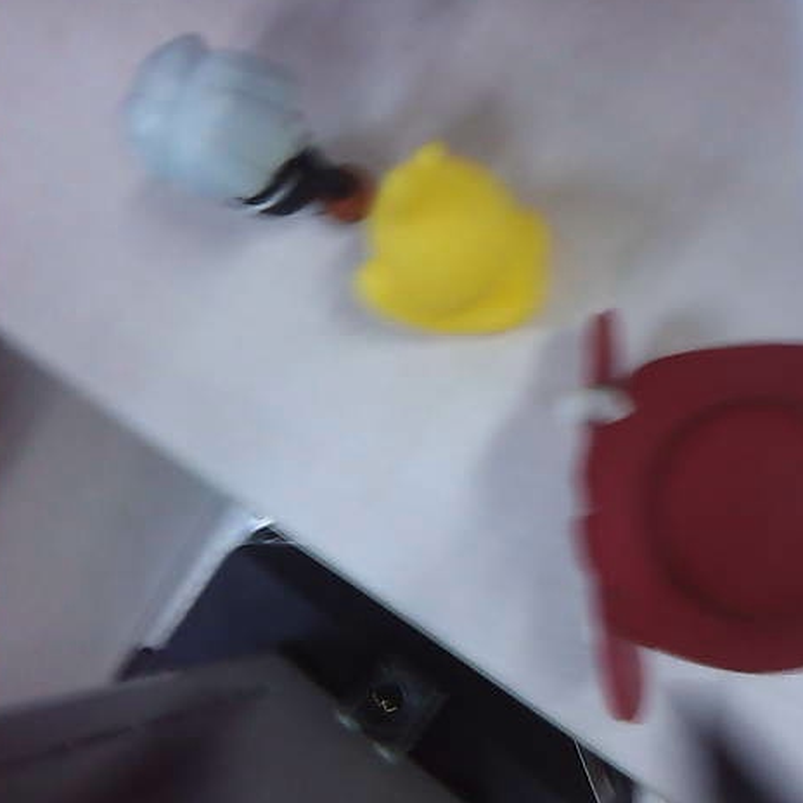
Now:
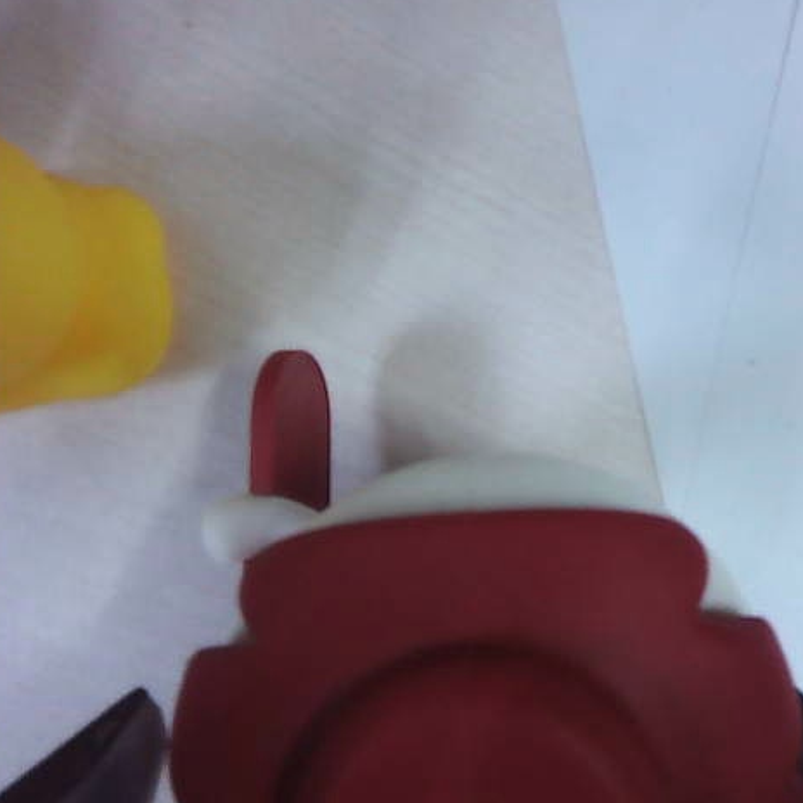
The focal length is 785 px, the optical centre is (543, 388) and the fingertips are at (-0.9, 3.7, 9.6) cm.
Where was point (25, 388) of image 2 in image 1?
[453, 316]
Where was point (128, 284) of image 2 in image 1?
[528, 260]
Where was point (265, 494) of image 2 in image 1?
[592, 385]
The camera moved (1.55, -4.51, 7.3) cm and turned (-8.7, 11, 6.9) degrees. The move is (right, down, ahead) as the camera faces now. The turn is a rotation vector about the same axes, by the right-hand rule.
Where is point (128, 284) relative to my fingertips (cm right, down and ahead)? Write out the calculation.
Same point in image 1: (528, 260)
Lens distortion: small
Corrected for the turn = (528, 260) rotated by (8.7, -11, -6.9) degrees = (347, 141)
Shift in x = 347 − 128 = 219 px
Pixels from centre = 347 − 543 = -196 px
Depth = (focal length × move right − pixels from centre × move ahead) ÷ shift = (785 × 1.55 − (-196) × 7.3) ÷ 219 = (1216.75 − (-1430.8)) ÷ 219 = 2647.55 ÷ 219 = 12.1 cm
Right of the camera = (x − centre x) × depth ÷ focal length = (128 − 543) × 12.1 ÷ 785 = -6.4 cm
Down from the camera = (y − centre y) × depth ÷ focal length = (284 − 388) × 12.1 ÷ 785 = -1.6 cm
Offset = (right, down, depth) − fingertips = (-6.4, -1.6, 12.1) − (-0.9, 3.7, 9.6) = (-5.5, -5.3, 2.5) cm
Between the fingers? no
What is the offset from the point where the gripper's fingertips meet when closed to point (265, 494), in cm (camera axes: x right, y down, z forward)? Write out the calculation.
Same point in image 1: (592, 385)
Lens distortion: small
Corrected for the turn = (592, 385) rotated by (8.7, -11, -6.9) degrees = (432, 268)
Shift in y = 268 − 494 = -226 px
Pixels from centre = 268 − 388 = -120 px
Depth = (focal length × move down − pixels from centre × move ahead) ÷ shift = (785 × (-4.51) − (-120) × 7.3) ÷ (-226) = (-3540.35 − (-876)) ÷ (-226) = -2664.35 ÷ (-226) = 11.8 cm
Right of the camera = (x − centre x) × depth ÷ focal length = (265 − 543) × 11.8 ÷ 785 = -4.2 cm
Down from the camera = (y − centre y) × depth ÷ focal length = (494 − 388) × 11.8 ÷ 785 = 1.6 cm
Offset = (right, down, depth) − fingertips = (-4.2, 1.6, 11.8) − (-0.9, 3.7, 9.6) = (-3.3, -2.1, 2.2) cm
Between the fingers? no
